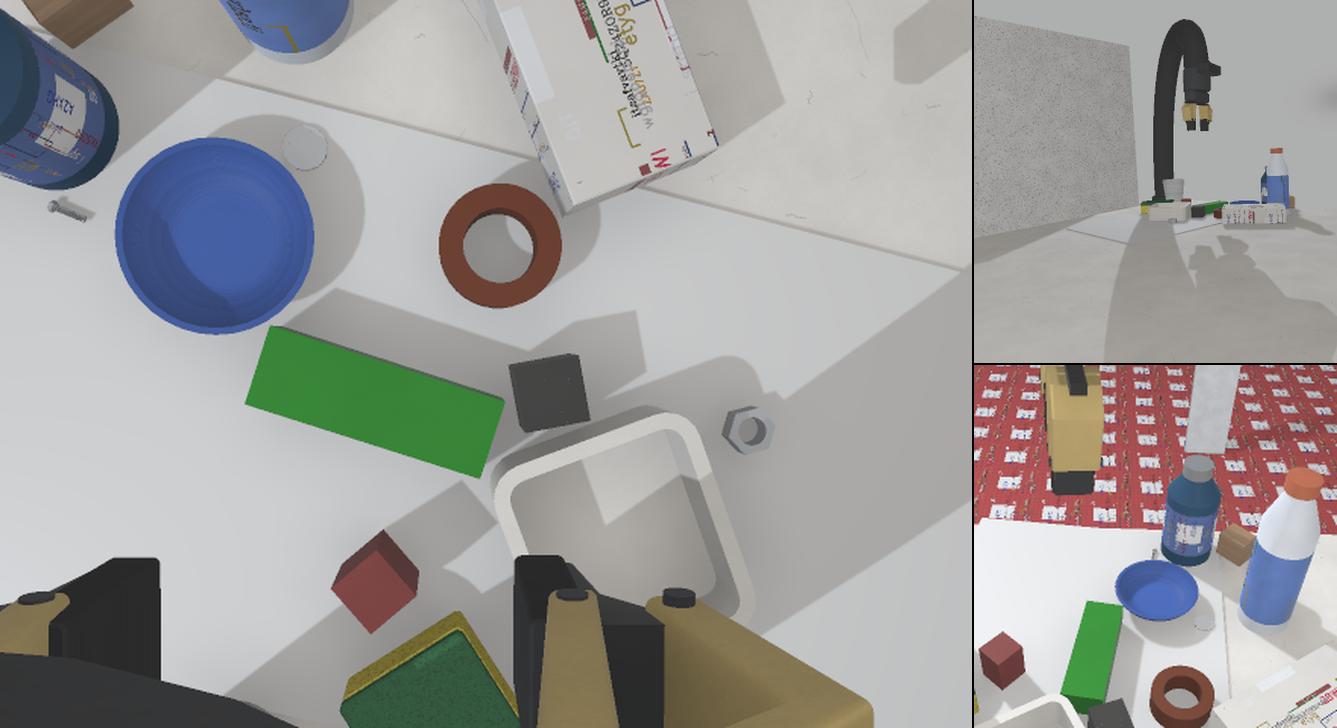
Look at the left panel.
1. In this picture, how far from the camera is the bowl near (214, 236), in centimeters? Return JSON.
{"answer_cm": 34.9}
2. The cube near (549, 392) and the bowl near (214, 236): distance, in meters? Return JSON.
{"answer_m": 0.162}
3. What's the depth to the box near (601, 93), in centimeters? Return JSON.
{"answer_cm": 32.3}
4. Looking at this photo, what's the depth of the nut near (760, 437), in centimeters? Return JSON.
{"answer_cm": 36.3}
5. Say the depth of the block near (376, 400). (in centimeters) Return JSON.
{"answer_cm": 33.6}
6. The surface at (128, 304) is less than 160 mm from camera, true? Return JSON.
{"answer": false}
